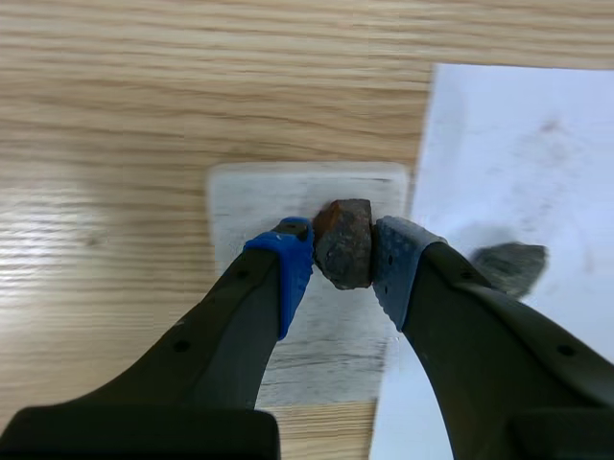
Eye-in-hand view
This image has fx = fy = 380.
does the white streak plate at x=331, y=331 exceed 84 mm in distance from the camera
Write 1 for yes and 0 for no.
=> 1
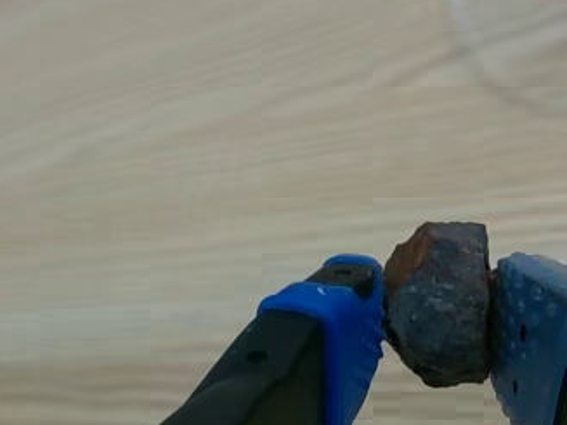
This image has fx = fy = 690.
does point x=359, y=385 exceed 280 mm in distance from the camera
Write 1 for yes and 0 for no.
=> 0
